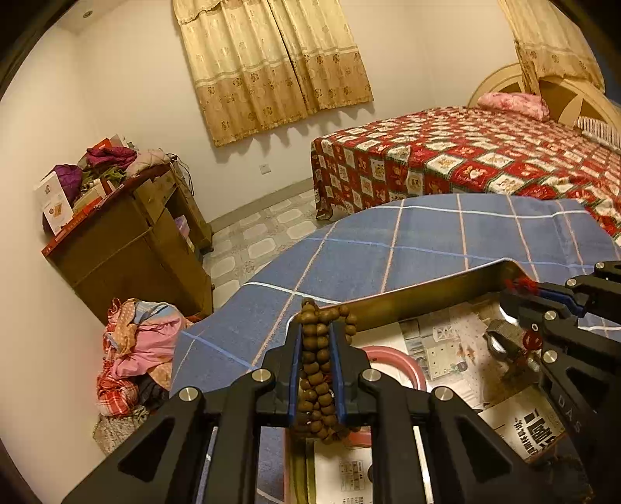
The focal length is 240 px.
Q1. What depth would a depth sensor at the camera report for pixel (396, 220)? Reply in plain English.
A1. Around 30.6 cm.

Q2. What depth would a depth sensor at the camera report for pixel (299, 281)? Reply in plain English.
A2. Around 26.4 cm.

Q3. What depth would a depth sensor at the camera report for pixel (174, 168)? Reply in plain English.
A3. Around 141.8 cm.

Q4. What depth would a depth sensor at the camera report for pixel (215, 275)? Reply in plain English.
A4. Around 148.2 cm.

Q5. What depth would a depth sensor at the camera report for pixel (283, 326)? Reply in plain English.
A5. Around 22.3 cm.

